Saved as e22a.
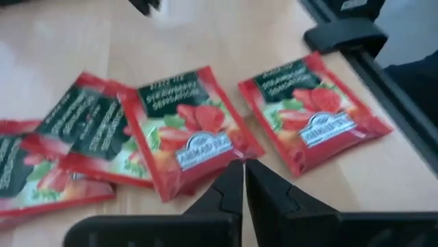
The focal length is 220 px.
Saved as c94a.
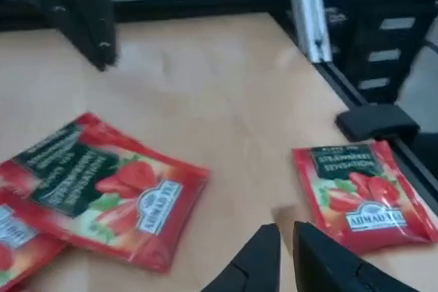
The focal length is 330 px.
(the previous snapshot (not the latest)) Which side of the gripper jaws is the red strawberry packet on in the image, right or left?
right
